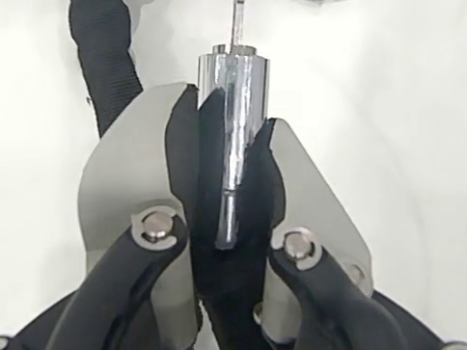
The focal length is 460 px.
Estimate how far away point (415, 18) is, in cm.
23.0
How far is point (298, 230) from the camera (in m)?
0.091
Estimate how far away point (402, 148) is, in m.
0.207
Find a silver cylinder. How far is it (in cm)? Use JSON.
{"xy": [236, 72], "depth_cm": 11.6}
